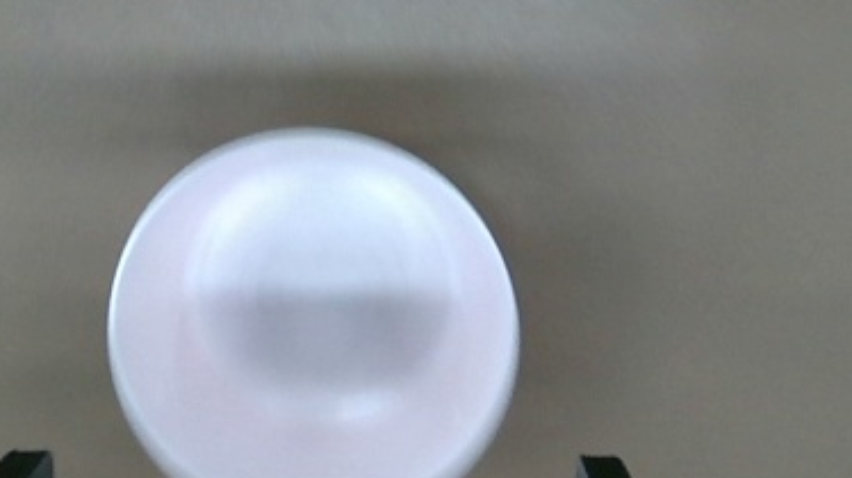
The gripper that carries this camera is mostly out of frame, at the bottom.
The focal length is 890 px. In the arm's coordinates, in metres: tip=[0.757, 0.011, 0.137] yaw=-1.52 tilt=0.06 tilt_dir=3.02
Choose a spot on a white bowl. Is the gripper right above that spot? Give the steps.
White bowl: at (313, 322)
Going straight down, the gripper lands at: (347, 265)
Offset right in the picture ~ -0.012 m
Offset up in the picture ~ -0.020 m
Picture right, in the arm's axes = (cos(yaw), sin(yaw)) = (cos(-1.52), sin(-1.52)) = (0.051, -0.999)
Picture up, in the arm's axes = (-sin(yaw), cos(yaw)) = (0.999, 0.051)
Move = offset right * picture right + offset up * picture up = -0.012 * (0.051, -0.999) + (-0.020) * (0.999, 0.051) = (-0.021, 0.011) m
Target = tip + move = (0.757, 0.011) + (-0.021, 0.011) = (0.736, 0.022) m
Distance to move = sqrt((-0.021)**2 + 0.011**2) = 0.024 m
Lined up (within 0.02 m)? 0.024 >= 0.02, so no
